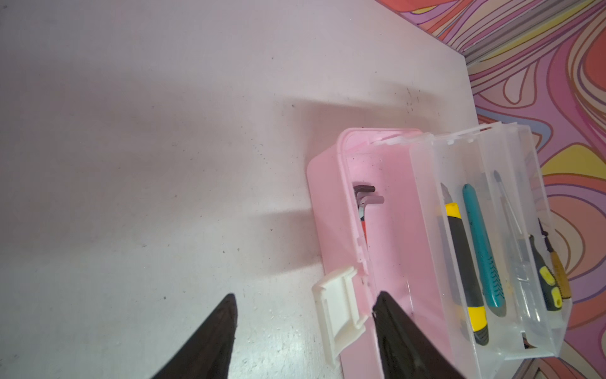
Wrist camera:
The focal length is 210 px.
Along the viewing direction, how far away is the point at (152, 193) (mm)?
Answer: 171 mm
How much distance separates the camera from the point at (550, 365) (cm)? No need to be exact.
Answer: 51 cm
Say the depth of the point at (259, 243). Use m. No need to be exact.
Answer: 0.21 m
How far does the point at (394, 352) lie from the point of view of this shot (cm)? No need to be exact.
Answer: 6 cm
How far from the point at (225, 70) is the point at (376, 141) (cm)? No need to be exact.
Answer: 17 cm
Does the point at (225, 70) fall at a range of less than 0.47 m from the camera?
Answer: yes
